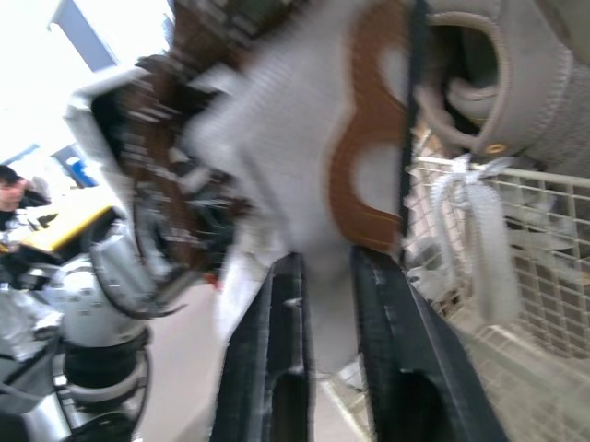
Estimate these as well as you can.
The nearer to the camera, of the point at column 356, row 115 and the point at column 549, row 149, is the point at column 356, row 115.
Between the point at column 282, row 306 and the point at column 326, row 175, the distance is 32 mm.
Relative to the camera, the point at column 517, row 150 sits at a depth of 167 mm.
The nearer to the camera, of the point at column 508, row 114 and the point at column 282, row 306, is the point at column 282, row 306.
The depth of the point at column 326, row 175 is 83 mm.
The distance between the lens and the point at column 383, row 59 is 75 mm.
